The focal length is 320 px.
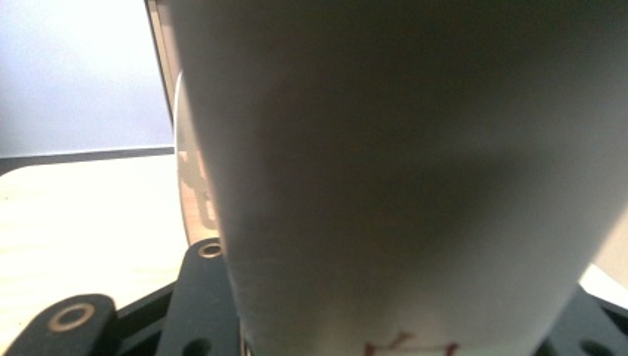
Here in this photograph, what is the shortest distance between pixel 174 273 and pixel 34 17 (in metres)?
1.231

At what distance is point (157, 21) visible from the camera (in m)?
1.106

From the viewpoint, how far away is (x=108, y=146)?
4.245 feet

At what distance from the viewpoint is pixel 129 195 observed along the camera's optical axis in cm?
32.8

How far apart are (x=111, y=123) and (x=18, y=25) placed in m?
0.384

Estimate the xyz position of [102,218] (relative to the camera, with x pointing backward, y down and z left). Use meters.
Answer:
(-0.296, 0.038, 0.196)

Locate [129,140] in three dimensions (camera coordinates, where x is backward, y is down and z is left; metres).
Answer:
(-1.304, -0.155, 0.753)

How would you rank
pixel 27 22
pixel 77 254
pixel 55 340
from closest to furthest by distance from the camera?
pixel 55 340 < pixel 77 254 < pixel 27 22

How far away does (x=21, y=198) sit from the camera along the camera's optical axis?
31.4 cm

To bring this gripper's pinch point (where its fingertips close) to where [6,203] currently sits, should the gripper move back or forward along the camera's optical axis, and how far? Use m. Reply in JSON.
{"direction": "forward", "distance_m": 0.192}

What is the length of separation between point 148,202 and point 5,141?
1325 millimetres

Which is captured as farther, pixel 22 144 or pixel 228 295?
pixel 22 144

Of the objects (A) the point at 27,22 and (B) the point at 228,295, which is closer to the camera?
(B) the point at 228,295

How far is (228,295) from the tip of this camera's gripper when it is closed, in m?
0.058

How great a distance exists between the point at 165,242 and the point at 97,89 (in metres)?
1.167

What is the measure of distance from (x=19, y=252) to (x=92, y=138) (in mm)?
1205

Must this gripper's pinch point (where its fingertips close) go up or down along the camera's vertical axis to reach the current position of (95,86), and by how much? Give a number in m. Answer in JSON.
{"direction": "up", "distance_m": 0.339}

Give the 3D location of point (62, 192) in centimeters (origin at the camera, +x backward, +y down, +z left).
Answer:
(-32.4, 1.4, 25.6)

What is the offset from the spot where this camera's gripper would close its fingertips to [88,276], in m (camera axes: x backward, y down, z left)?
(-0.131, 0.068, 0.183)

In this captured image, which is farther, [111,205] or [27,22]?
[27,22]

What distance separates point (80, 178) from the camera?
345mm

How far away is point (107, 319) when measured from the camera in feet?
0.195

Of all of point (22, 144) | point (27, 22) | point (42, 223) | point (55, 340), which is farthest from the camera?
point (22, 144)

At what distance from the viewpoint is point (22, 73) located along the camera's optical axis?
1.083 metres

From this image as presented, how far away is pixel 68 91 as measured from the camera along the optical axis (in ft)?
3.751

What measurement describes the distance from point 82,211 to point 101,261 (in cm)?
7.7

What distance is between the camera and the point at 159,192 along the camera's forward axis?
0.334 meters
